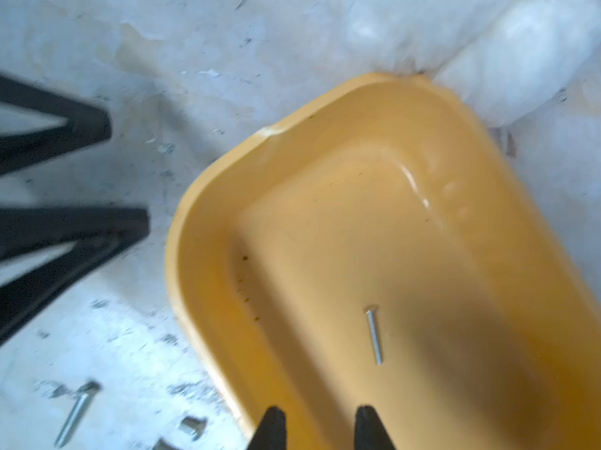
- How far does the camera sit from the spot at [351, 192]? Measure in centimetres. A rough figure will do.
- 22 cm
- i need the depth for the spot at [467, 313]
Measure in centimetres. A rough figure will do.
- 21 cm
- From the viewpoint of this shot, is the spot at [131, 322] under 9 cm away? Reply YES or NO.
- NO
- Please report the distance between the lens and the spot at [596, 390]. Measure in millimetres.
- 174 mm
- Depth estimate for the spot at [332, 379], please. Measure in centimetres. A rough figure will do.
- 20 cm
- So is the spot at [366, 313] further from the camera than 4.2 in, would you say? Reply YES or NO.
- YES
